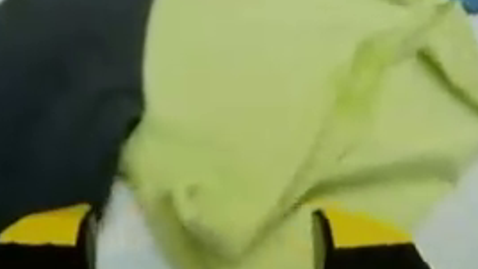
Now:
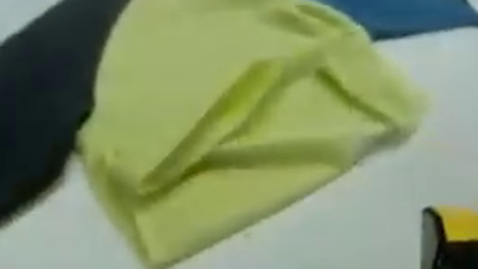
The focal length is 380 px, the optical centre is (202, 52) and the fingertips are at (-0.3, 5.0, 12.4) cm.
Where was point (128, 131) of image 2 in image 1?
[208, 148]
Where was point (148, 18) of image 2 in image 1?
out of view
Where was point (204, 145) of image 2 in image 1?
[320, 164]
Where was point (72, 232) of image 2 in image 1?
out of view
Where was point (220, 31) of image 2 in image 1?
out of view
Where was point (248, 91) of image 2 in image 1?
[357, 82]
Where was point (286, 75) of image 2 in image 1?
[386, 58]
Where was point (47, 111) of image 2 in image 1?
[83, 105]
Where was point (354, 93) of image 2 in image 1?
[459, 84]
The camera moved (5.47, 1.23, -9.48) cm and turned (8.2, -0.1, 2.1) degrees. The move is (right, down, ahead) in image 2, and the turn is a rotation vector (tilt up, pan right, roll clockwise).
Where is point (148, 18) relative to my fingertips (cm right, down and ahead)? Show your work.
In image 1: out of view, so can't triangulate
Estimated depth ≈ 36.1 cm
Right of the camera = (x − centre x) × depth / focal length = (148 − 202) × 36.1 / 380 = -5.1 cm
Down from the camera = (y − centre y) × depth / focal length = (18 − 52) × 36.1 / 380 = -3.2 cm
From the fingertips = (right, down, depth) − fingertips = (-5.1, -3.2, 36.1) − (-0.3, 5.0, 12.4) = (-4.8, -8.2, 23.7) cm
Between the fingers? no
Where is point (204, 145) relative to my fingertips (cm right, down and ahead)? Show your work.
In image 1: (320, 164)
Lens distortion: significant, but it mostly cancels in the depth
Without the rotation = (320, 164) rotated by (-8.2, 0.1, -2.1) degrees = (332, 221)
Shift in x = 332 − 204 = 128 px
Pixels from centre = 332 − 202 = 130 px
Depth = (focal length × move right − pixels from centre × move ahead) / shift = (380 × 5.47 − 130 × (-9.48)) / 128 = (2078.6 − (-1232.4)) / 128 = 3311 / 128 = 25.9 cm
Right of the camera = (x − centre x) × depth / focal length = (204 − 202) × 25.9 / 380 = 0.1 cm
Down from the camera = (y − centre y) × depth / focal length = (145 − 52) × 25.9 / 380 = 6.3 cm
From the fingertips = (right, down, depth) − fingertips = (0.1, 6.3, 25.9) − (-0.3, 5.0, 12.4) = (0.4, 1.3, 13.5) cm
Between the fingers? no
